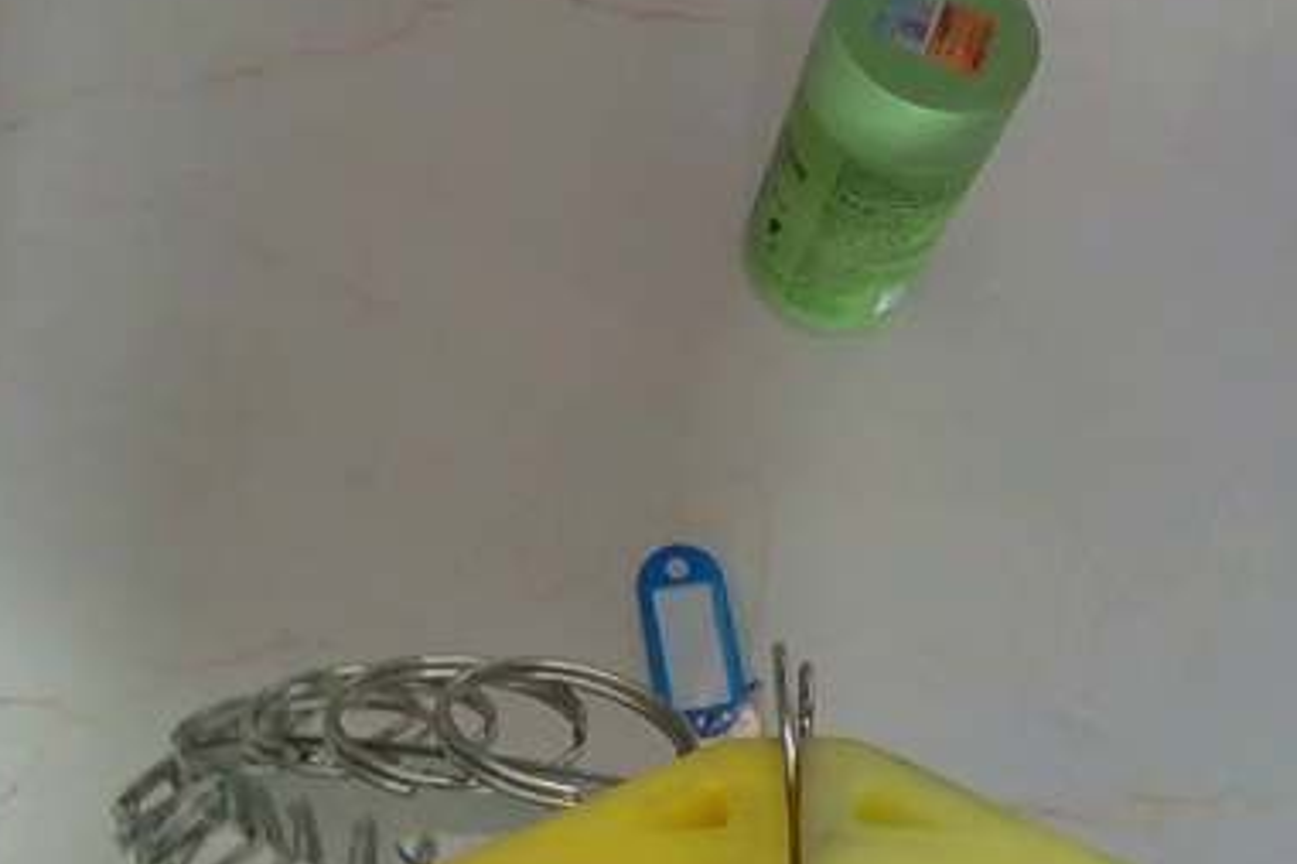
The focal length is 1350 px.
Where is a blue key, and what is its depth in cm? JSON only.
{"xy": [684, 630], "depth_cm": 33.0}
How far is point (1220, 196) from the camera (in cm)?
43.2
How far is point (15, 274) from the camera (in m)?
0.34
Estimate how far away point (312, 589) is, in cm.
31.9
